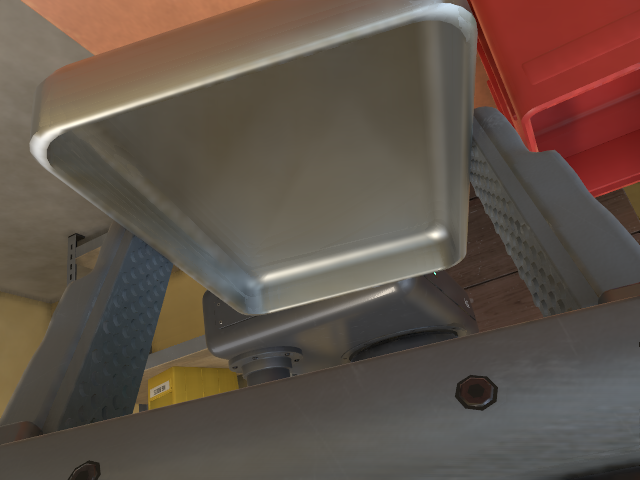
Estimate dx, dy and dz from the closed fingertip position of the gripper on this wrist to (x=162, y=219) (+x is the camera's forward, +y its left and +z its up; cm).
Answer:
(0.0, 4.2, -0.9)

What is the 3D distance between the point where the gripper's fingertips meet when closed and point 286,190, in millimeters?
10

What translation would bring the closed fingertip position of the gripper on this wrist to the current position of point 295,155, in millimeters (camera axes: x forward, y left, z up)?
(-8, 3, 9)

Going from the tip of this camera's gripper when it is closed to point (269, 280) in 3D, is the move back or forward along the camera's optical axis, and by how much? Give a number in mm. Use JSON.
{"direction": "forward", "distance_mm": 62}

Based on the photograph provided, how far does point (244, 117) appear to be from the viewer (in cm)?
12.8

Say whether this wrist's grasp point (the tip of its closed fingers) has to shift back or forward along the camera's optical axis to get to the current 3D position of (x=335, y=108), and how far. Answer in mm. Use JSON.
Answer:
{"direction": "back", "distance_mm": 22}

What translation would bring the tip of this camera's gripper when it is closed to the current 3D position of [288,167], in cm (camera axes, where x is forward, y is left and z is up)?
(-0.3, 0.5, 0.6)

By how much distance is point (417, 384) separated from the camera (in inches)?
2.53

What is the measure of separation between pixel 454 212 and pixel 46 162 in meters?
0.120

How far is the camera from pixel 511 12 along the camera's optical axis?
0.189m

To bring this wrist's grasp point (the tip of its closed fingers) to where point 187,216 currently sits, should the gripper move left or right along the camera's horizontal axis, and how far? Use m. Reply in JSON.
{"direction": "left", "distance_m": 0.037}

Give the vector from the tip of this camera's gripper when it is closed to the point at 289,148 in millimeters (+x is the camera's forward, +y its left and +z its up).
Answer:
(-11, 4, 10)

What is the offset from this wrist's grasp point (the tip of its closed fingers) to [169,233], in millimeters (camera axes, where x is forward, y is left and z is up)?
(2, 40, -13)

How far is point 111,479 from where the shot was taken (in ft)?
0.218

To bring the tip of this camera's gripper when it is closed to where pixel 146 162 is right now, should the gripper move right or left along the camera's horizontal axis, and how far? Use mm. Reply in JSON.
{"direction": "left", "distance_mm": 41}

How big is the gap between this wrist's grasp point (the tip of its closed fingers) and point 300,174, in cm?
0.5

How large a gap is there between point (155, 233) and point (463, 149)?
8.5cm

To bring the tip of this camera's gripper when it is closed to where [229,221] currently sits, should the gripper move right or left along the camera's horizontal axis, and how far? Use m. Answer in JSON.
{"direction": "left", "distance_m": 0.025}

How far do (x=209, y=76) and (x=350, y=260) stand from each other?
0.126 metres

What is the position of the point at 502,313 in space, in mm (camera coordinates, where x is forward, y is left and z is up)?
(1026, -353, -142)
